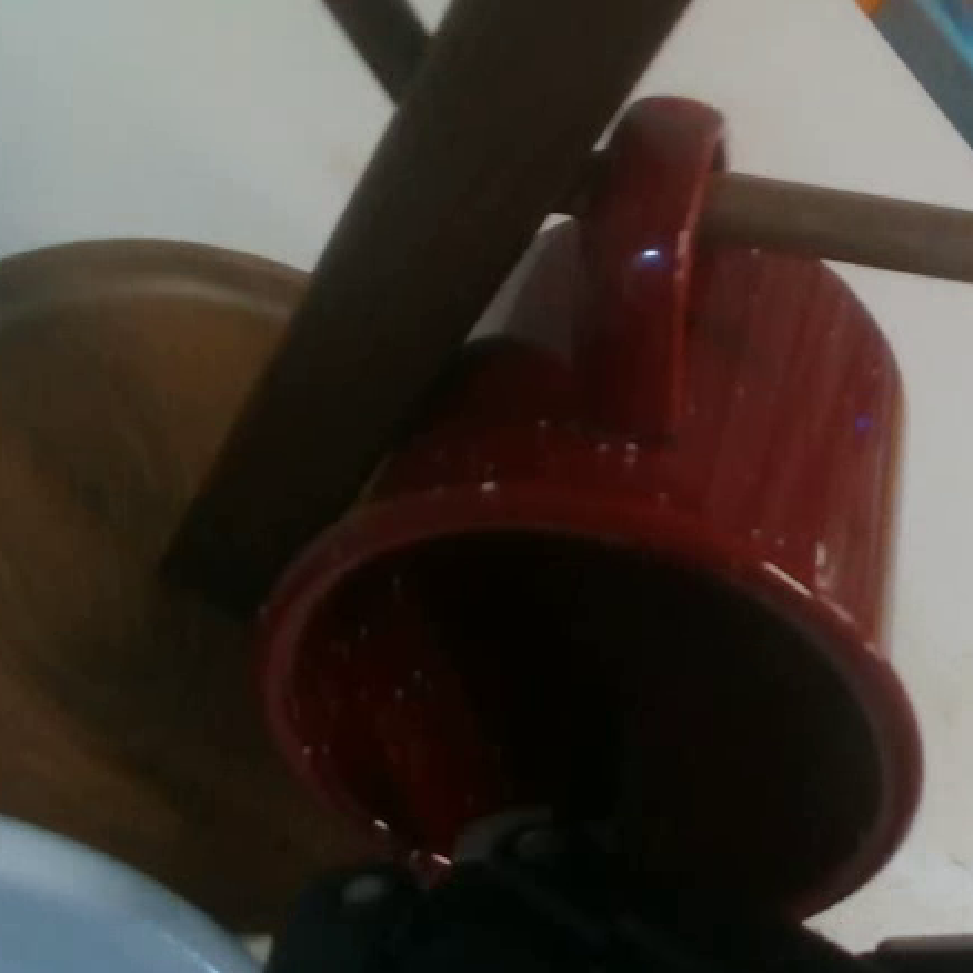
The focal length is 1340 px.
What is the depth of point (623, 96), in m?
0.167
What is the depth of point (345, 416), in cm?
21.5
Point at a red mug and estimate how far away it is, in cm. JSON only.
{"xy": [556, 636], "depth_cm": 26.2}
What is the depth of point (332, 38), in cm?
38.3
